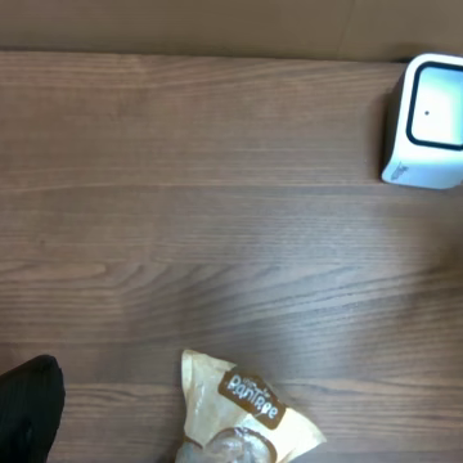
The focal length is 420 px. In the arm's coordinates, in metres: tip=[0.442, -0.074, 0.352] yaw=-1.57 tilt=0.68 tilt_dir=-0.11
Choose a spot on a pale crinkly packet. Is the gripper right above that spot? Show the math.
Pale crinkly packet: at (245, 428)
Where the gripper would land: (245, 338)
Error right in the image ≈ 0.001 m
Error up in the image ≈ -0.079 m
Image right, in the arm's axes = (cos(yaw), sin(yaw)) = (cos(-1.57), sin(-1.57)) = (0.001, -1.000)
Image up, in the arm's axes = (-sin(yaw), cos(yaw)) = (1.000, 0.001)
Move = error right × image right + error up × image up = 0.001 × (0.001, -1.000) + (-0.079) × (1.000, 0.001) = (-0.079, -0.001) m
Goal = tip + move = (0.442, -0.074) + (-0.079, -0.001) = (0.363, -0.075) m
Distance to move = √((-0.079)² + (-0.001)²) = 0.079 m
Lined up (within 0.02 m)? 0.079 ≥ 0.02, so no
